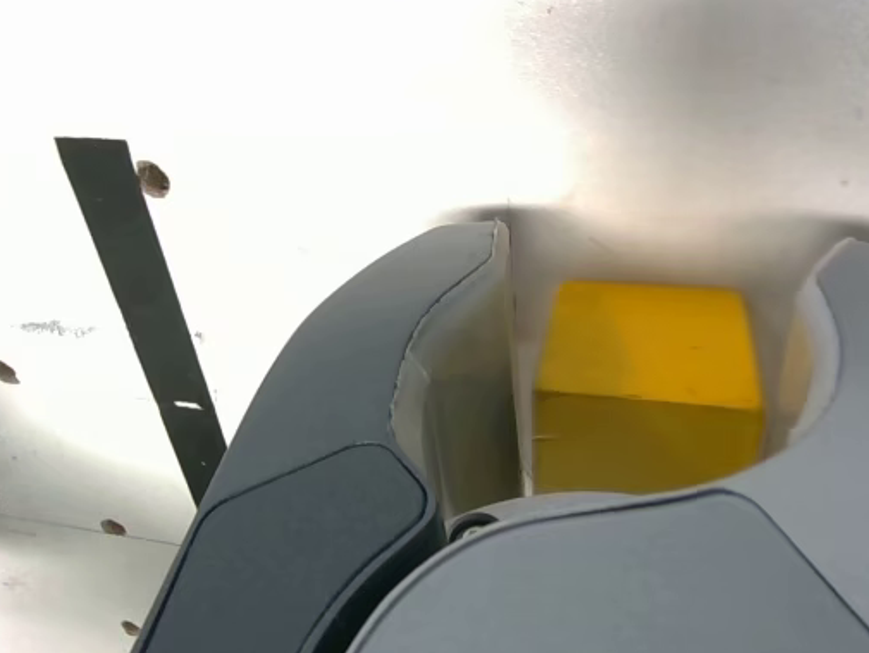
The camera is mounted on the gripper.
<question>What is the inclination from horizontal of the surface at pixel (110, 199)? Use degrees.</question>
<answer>0 deg.</answer>
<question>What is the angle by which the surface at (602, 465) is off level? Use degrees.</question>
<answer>8 deg.</answer>
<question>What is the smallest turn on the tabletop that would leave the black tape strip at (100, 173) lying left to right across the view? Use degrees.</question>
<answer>84 deg.</answer>
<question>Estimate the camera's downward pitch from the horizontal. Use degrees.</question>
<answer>52 deg.</answer>
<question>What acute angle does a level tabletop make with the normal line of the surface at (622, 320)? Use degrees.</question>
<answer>1 deg.</answer>
